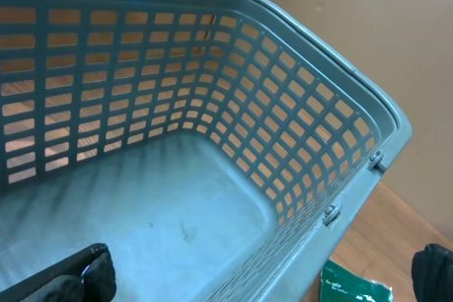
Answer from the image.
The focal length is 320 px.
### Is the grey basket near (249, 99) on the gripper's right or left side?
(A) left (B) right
(A)

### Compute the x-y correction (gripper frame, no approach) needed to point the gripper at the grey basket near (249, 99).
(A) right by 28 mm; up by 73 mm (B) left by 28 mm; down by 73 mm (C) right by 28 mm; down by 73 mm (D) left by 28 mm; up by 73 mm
(B)

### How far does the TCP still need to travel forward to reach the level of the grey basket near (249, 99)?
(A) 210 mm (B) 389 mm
(B)

